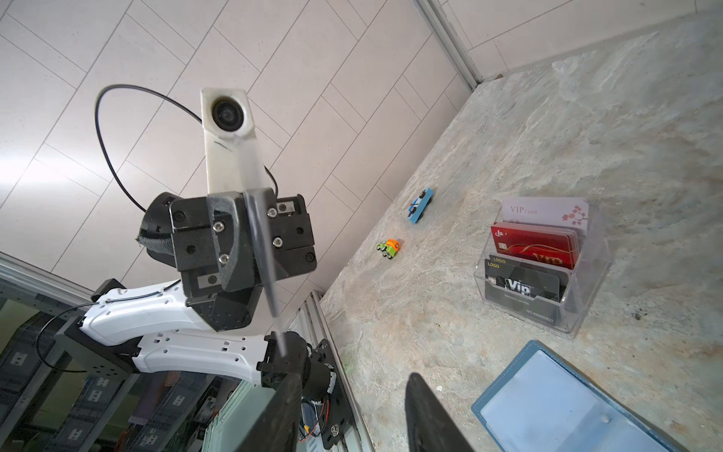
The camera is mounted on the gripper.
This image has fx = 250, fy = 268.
Sweeping right in the camera image, does the gripper travel away from or toward the black Vip card at <533, 283>?

toward

When packing items in order from the camera's right side to its left side, would the gripper be packed after the black Vip card at <533, 283>?

yes

